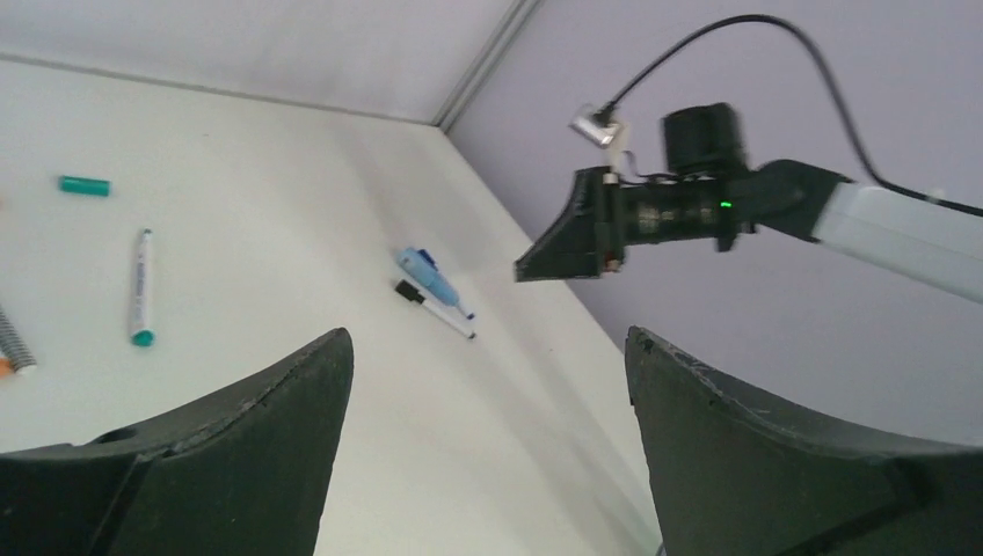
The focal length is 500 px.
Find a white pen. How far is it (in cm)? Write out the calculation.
Position in the image: (403, 289)
Endpoints: (398, 283), (472, 339)
Size in pixels = sqrt((472 - 398)^2 + (339 - 283)^2) = 93 px
Physical size: about 10.5 cm
Distance = focal length * physical size / size in pixels = 500 * 10.5 / 93 = 56.5 cm
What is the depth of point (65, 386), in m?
0.30
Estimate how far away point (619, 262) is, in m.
0.46
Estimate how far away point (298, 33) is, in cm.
61.1
